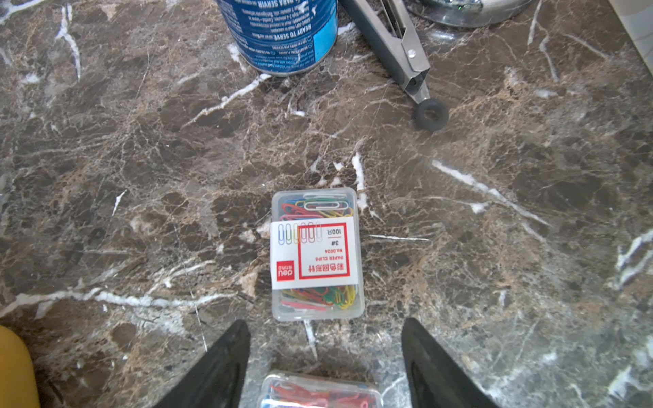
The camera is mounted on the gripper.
> The blue-labelled can seen at (284,33) — how far ahead of the fingertips along the approach axis? [m] Digits only.
0.110
> The small black wheel seen at (432,112) — how far ahead of the fingertips along the approach axis? [m] Digits only.
0.112
> Report the small black wheel seen at (432,112)'s offset above or below the gripper's aim line in the gripper's frame. [m] Digits only. Count up as positive.
0.068
> Can you see if the small black wheel seen at (432,112) is left of the fingertips?
no
> Would the gripper have to move left or right to meet the blue-labelled can seen at (284,33)?
left
